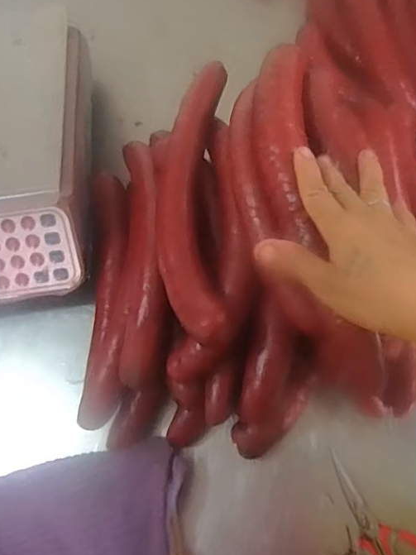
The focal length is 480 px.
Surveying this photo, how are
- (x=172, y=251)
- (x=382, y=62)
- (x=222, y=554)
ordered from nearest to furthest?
(x=172, y=251) → (x=222, y=554) → (x=382, y=62)

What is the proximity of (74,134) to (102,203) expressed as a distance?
0.083 metres

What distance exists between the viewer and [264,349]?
38.7 centimetres

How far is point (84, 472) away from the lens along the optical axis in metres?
0.461

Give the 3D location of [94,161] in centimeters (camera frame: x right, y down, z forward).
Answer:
(-12.9, -13.8, 57.5)

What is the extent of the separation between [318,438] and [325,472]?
29 mm

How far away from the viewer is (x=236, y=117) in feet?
1.374

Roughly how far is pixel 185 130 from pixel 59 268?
0.184m

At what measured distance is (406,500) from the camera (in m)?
0.421

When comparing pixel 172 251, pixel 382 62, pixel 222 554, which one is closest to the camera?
pixel 172 251

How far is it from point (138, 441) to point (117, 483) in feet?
0.123

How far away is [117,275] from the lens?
49.8 cm

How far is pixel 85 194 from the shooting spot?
1.709 feet

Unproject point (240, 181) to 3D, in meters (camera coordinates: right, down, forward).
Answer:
(0.029, -0.079, 0.388)

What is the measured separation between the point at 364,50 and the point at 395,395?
1.295 ft

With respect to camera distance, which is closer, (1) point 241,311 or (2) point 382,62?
(1) point 241,311

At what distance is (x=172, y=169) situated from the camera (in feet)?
1.385

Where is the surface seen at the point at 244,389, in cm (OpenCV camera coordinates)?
(3.2, 8.6, 38.7)

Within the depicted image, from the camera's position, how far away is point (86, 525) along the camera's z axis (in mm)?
442

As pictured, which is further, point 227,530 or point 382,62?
point 382,62

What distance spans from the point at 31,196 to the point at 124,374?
189mm

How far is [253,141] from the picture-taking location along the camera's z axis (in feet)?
1.245

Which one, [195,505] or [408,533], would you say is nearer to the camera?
[408,533]
